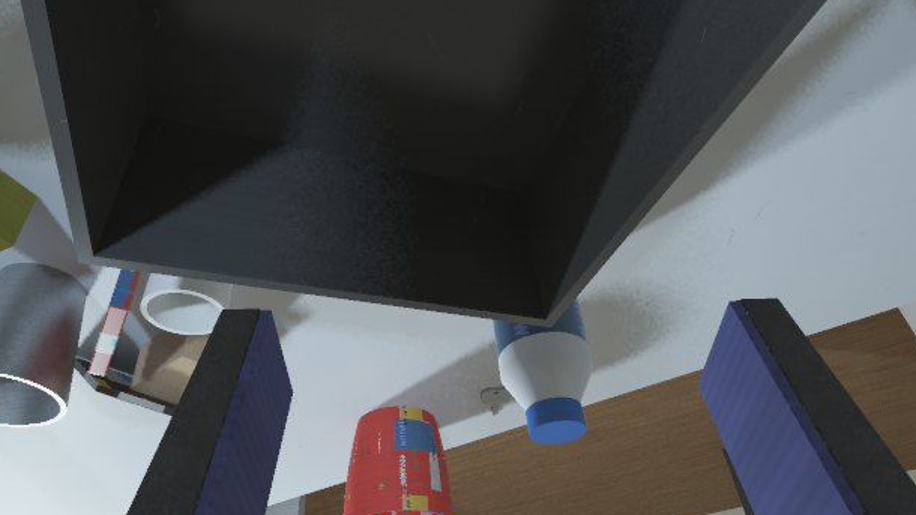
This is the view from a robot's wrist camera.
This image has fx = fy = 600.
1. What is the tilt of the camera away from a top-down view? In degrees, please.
51
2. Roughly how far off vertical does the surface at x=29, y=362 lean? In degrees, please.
8
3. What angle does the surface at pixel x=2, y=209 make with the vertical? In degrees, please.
0
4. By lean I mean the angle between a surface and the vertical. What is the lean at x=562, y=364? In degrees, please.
30
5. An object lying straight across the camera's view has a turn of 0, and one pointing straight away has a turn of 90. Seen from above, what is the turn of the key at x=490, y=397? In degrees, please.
90
